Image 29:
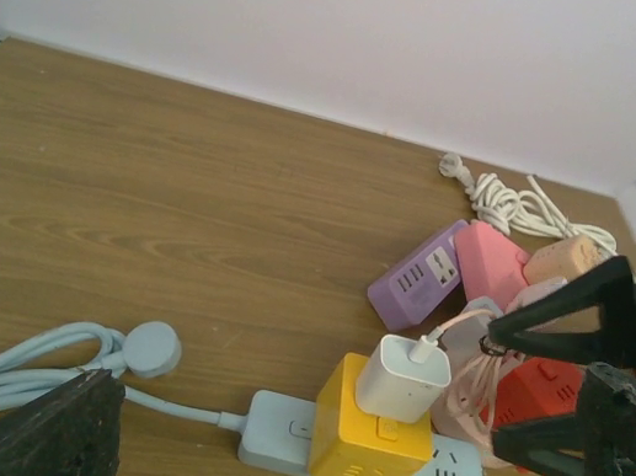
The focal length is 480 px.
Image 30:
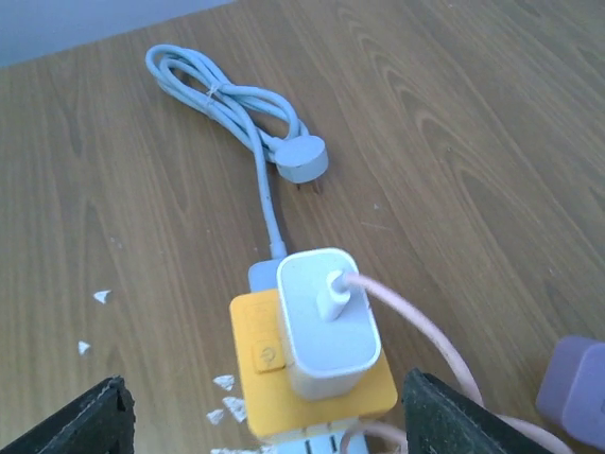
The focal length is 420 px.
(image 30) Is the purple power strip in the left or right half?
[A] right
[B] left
[A]
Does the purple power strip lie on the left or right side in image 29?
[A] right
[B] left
[A]
